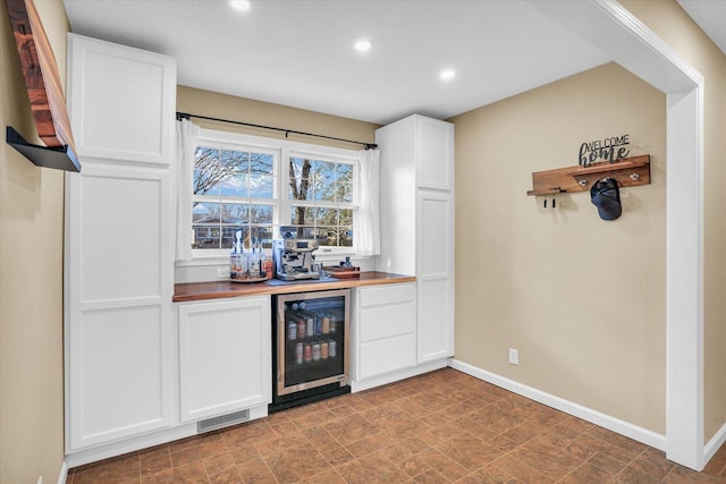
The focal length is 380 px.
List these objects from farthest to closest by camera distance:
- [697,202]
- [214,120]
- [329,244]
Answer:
[329,244]
[214,120]
[697,202]

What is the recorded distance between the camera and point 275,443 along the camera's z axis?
2.53 meters

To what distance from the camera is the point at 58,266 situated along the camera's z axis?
204cm

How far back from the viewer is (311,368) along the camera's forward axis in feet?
10.5

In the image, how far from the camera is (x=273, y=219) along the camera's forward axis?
364 cm

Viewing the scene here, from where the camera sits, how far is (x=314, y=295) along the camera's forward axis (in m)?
3.12

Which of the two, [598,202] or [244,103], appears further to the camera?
[244,103]

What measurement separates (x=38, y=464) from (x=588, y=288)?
10.8ft

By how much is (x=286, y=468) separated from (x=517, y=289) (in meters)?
2.30

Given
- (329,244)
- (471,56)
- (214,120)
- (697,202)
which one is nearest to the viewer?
(697,202)

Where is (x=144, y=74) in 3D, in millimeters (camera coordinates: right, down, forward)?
(-1364, -1049, 2398)

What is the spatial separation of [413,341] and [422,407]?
0.71m

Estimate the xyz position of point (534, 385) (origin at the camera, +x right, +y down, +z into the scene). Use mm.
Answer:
(1431, 1200, 3197)

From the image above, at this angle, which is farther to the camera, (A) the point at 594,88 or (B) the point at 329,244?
(B) the point at 329,244

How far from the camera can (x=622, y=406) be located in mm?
2650

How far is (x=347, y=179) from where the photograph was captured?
412cm

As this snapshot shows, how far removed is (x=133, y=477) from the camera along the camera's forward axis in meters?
2.16

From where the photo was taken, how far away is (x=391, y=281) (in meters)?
3.52

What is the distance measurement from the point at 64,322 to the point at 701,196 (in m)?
3.70

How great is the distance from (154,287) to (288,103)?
2.02 meters

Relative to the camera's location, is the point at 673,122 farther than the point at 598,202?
No

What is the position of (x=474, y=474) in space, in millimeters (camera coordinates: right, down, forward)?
(641, 1333, 2201)

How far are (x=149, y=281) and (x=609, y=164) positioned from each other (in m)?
3.14
